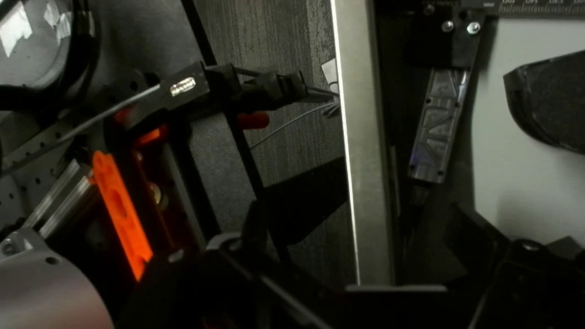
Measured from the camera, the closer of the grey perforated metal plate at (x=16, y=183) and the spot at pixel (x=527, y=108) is the spot at pixel (x=527, y=108).
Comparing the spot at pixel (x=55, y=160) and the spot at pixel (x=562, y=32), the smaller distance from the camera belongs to the spot at pixel (x=562, y=32).
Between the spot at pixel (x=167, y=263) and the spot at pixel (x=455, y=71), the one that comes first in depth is the spot at pixel (x=167, y=263).
